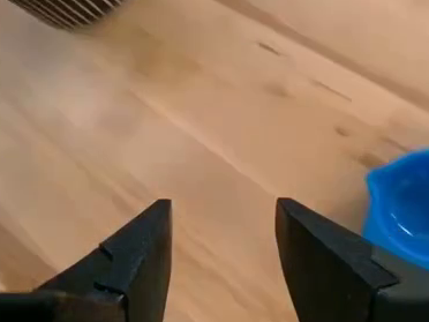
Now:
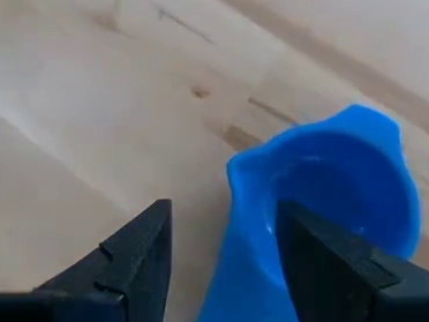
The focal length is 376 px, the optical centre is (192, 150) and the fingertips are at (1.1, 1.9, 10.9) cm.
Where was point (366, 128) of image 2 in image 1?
out of view
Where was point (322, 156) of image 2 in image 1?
out of view
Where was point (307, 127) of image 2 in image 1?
[417, 153]
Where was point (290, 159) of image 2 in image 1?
[407, 176]
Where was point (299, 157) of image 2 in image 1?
[414, 174]
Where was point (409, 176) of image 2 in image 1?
out of view
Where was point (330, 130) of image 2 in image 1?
out of view
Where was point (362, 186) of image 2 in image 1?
out of view
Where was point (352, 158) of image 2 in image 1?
out of view
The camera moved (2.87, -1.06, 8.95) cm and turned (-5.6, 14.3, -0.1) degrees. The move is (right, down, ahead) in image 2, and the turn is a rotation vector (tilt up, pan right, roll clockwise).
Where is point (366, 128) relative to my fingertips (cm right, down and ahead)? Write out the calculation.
Match in image 1: out of view, so can't triangulate
Estimated depth: about 12.3 cm
Right of the camera = (x - centre x) * depth / focal length = (366 - 192) * 12.3 / 376 = 5.7 cm
Down from the camera = (y - centre y) * depth / focal length = (128 - 150) * 12.3 / 376 = -0.7 cm
From the fingertips = (right, down, depth) - fingertips = (5.7, -0.7, 12.3) - (1.1, 1.9, 10.9) = (4.6, -2.6, 1.4) cm
Between the fingers? no
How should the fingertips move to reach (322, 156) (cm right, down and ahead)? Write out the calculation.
Match in image 1: out of view, so can't triangulate
Estimated depth: about 12.9 cm
Right of the camera = (x - centre x) * depth / focal length = (322 - 192) * 12.9 / 376 = 4.5 cm
Down from the camera = (y - centre y) * depth / focal length = (156 - 150) * 12.9 / 376 = 0.2 cm
From the fingertips = (right, down, depth) - fingertips = (4.5, 0.2, 12.9) - (1.1, 1.9, 10.9) = (3.4, -1.7, 2.0) cm
Between the fingers? no
